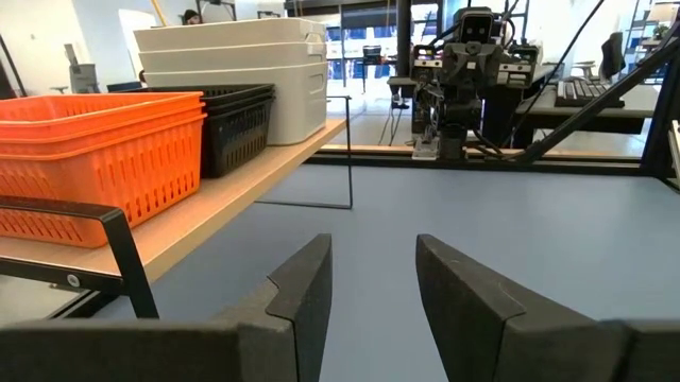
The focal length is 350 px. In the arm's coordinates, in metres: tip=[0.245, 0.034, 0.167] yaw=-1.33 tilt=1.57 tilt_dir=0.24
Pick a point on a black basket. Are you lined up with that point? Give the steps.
Black basket: pixel (235, 128)
Going straight down, the gripper lands: below the picture
Gap right in the picture: about -0.103 m
Gap up in the picture: about 0.200 m
Picture right, in the arm's axes = (cos(yaw), sin(yaw)) = (cos(-1.33), sin(-1.33)) = (0.238, -0.971)
Picture up, in the arm's axes = (-sin(yaw), cos(yaw)) = (0.971, 0.238)
Move = gap right * picture right + gap up * picture up = -0.103 * (0.238, -0.971) + 0.200 * (0.971, 0.238) = (0.170, 0.148) m
New position = tip + move = (0.245, 0.034) + (0.170, 0.148) = (0.415, 0.182) m
Distance to move = sqrt(0.170^2 + 0.148^2) = 0.225 m
Lined up (within 0.02 m)? 0.225 >= 0.02, so no
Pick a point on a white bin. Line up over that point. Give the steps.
White bin: pixel (289, 53)
Going straight down, the gripper lands: below the picture
Gap right in the picture: about -0.063 m
Gap up in the picture: about 0.282 m
Picture right, in the arm's axes = (cos(yaw), sin(yaw)) = (cos(-1.33), sin(-1.33)) = (0.238, -0.971)
Picture up, in the arm's axes = (-sin(yaw), cos(yaw)) = (0.971, 0.238)
Move = gap right * picture right + gap up * picture up = -0.063 * (0.238, -0.971) + 0.282 * (0.971, 0.238) = (0.259, 0.128) m
New position = tip + move = (0.245, 0.034) + (0.259, 0.128) = (0.504, 0.162) m
Distance to move = sqrt(0.259^2 + 0.128^2) = 0.289 m
Lined up to begin with (within 0.02 m)? 0.289 >= 0.02, so no
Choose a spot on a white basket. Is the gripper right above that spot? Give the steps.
White basket: pixel (268, 31)
Going straight down, the gripper lands: below the picture
Gap right in the picture: about -0.081 m
Gap up in the picture: about 0.278 m
Picture right, in the arm's axes = (cos(yaw), sin(yaw)) = (cos(-1.33), sin(-1.33)) = (0.238, -0.971)
Picture up, in the arm's axes = (-sin(yaw), cos(yaw)) = (0.971, 0.238)
Move = gap right * picture right + gap up * picture up = -0.081 * (0.238, -0.971) + 0.278 * (0.971, 0.238) = (0.251, 0.145) m
New position = tip + move = (0.245, 0.034) + (0.251, 0.145) = (0.496, 0.179) m
Distance to move = sqrt(0.251^2 + 0.145^2) = 0.290 m
Lined up (within 0.02 m)? 0.290 >= 0.02, so no
